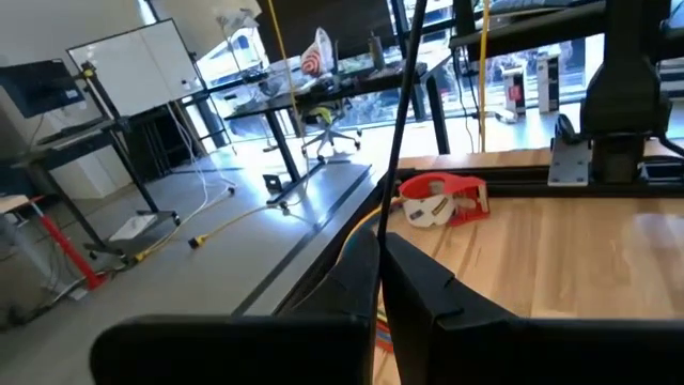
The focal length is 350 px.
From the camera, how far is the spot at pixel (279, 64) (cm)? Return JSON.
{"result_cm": 290.4}

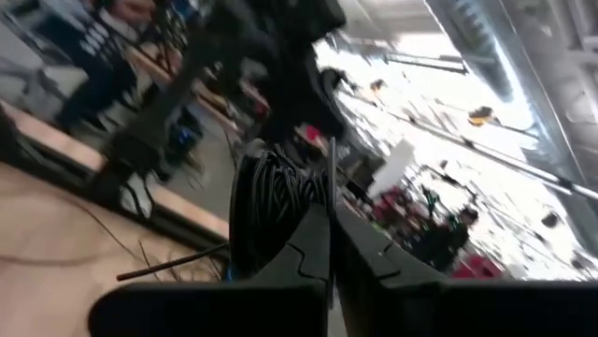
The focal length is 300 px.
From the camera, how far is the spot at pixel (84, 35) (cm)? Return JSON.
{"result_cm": 183.6}

